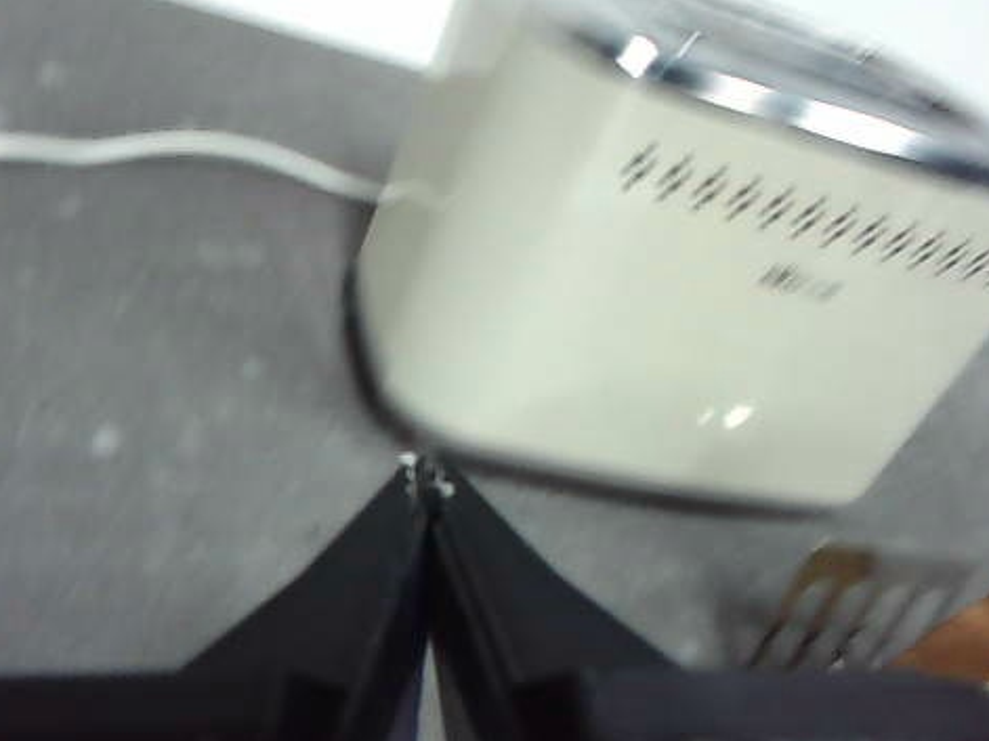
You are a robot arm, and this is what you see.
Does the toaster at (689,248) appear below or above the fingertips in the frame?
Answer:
above
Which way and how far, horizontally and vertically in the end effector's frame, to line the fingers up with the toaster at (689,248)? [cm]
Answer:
9 centimetres to the right, then 3 centimetres down
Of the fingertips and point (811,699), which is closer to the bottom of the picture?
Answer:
point (811,699)
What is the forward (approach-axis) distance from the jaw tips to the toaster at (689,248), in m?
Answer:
0.20 metres
